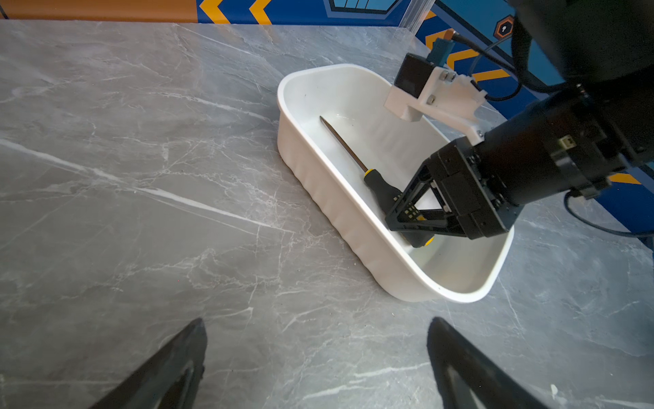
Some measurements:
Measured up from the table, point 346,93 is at 3.5 centimeters.
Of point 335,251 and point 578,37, point 578,37 is higher.
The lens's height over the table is 19.6 centimeters.
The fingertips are 9.5 centimeters off the table.
